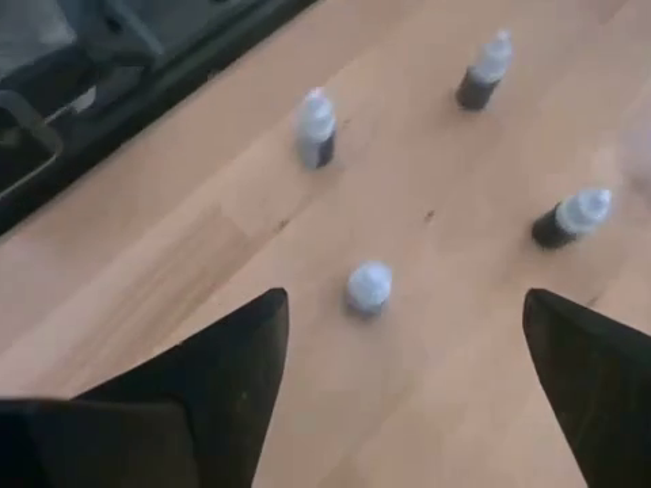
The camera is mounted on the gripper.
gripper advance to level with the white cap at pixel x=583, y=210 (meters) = 0.093
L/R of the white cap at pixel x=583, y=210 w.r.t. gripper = right
